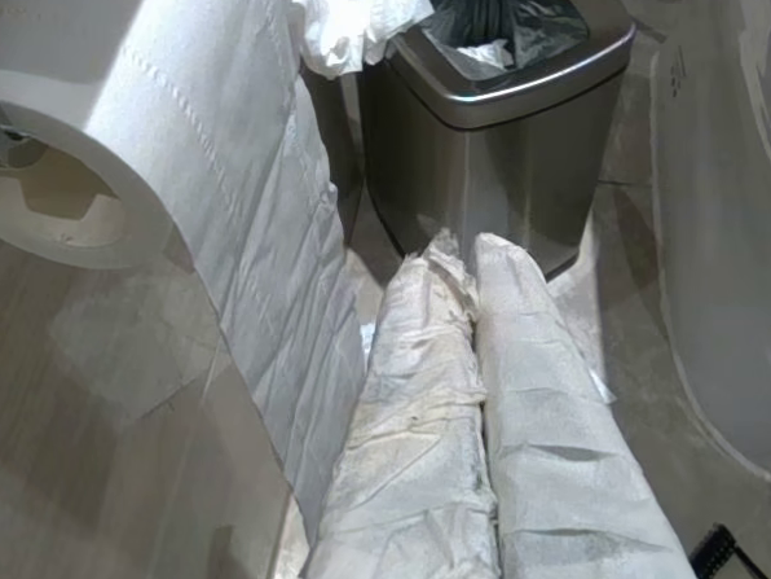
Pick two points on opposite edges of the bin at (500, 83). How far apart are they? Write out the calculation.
True size ~ 21.8 cm
Opposite edges: (358, 91), (619, 77)
Apparent size = sqrt((619 - 358)**2 + (91 - 77)**2) = 261 px
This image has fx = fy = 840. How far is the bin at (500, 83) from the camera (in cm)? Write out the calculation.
Distance from the camera = focal length * true size / apparent size = 840 * 21.8 / 261 = 70.2 cm
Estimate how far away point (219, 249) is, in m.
0.23
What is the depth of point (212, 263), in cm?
22.7
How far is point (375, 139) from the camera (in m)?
0.77
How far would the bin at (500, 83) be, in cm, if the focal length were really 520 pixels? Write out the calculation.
Distance from the camera = focal length * true size / apparent size = 520 * 21.8 / 261 = 43.4 cm
